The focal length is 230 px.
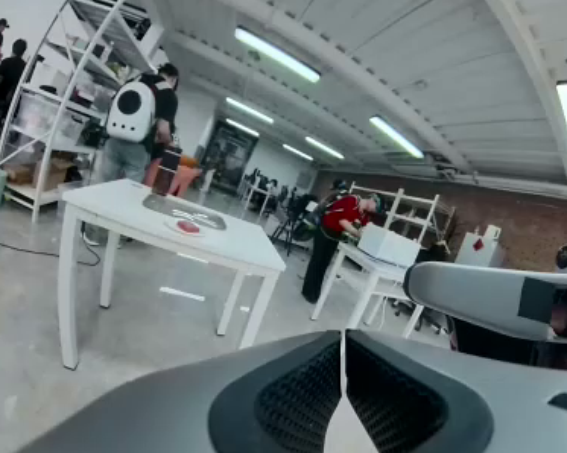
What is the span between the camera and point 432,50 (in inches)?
63.35

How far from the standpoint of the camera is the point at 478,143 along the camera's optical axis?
2.617 meters

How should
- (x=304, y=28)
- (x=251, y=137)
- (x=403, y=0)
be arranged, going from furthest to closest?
(x=251, y=137), (x=304, y=28), (x=403, y=0)

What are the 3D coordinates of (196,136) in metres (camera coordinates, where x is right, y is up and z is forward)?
(-2.251, 2.224, 5.635)

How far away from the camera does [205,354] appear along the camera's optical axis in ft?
4.193

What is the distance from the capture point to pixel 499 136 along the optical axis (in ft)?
7.008

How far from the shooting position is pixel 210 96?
533.8cm

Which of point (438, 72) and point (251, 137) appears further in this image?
point (251, 137)

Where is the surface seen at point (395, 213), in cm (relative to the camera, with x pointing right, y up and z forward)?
(235.8, 26.1, 446.2)

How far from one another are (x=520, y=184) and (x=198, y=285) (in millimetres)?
4294

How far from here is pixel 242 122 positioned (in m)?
5.559

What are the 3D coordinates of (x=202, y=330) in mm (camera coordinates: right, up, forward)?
(-546, -677, 1481)

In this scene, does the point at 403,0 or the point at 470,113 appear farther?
the point at 470,113

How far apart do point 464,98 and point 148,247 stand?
153.39 inches

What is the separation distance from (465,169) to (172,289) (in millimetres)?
4674

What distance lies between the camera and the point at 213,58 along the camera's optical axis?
3725mm

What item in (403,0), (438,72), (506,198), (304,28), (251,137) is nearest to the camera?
(403,0)

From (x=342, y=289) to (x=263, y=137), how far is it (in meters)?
4.338

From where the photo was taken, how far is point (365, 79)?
98.03 inches

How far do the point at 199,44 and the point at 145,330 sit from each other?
4555mm

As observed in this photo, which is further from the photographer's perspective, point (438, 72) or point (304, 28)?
point (304, 28)

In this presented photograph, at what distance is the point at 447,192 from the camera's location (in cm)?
370.0

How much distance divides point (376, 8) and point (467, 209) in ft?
11.491
